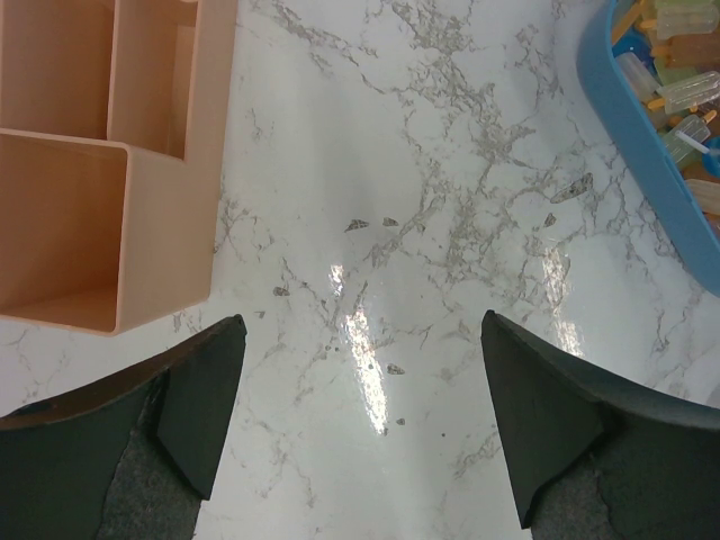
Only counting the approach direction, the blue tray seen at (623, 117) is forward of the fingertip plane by 12 centimetres.
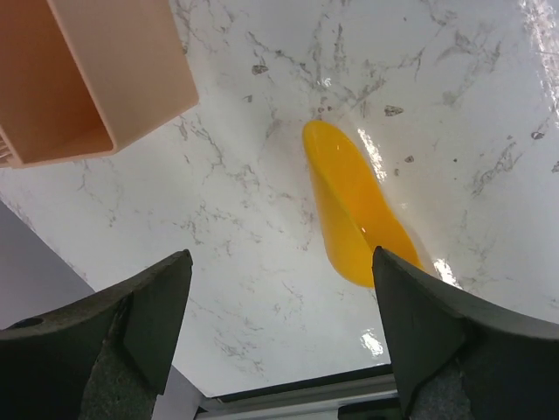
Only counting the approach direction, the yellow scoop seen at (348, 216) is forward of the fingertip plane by 3 centimetres.
